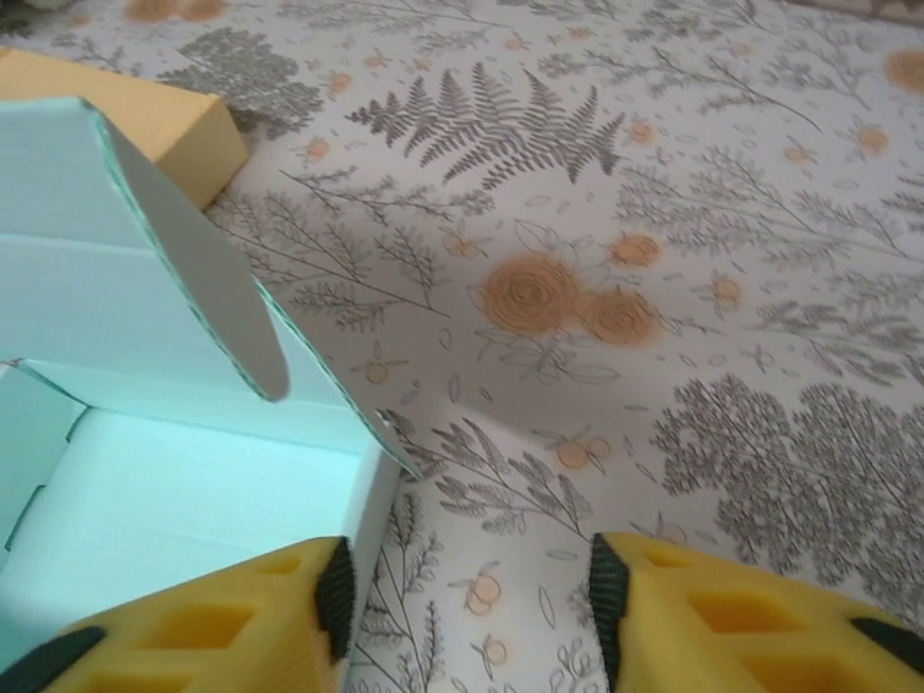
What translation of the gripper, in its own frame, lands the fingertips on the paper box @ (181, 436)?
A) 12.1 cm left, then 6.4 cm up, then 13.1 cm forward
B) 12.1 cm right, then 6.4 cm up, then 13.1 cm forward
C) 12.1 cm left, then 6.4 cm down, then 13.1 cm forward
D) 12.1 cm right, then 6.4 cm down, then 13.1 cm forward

C

